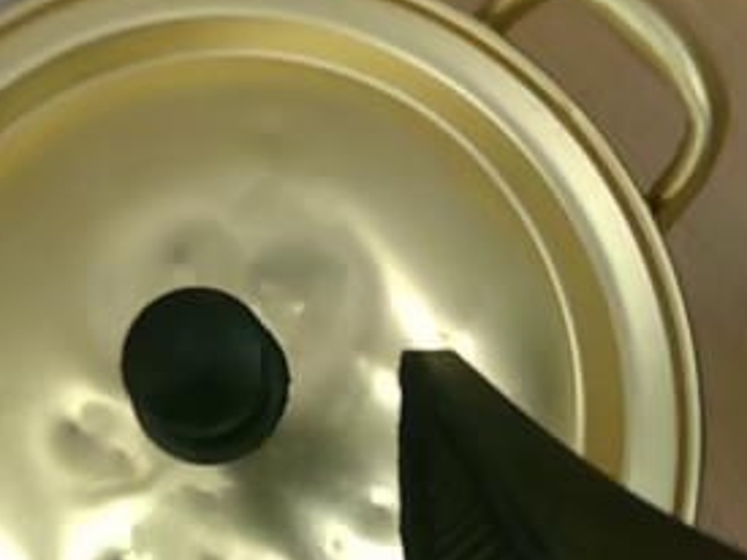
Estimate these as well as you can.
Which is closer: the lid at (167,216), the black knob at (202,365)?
Going with the black knob.
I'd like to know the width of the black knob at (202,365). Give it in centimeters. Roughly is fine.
I'd put it at 3 cm.
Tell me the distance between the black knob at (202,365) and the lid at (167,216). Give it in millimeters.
roughly 43 mm
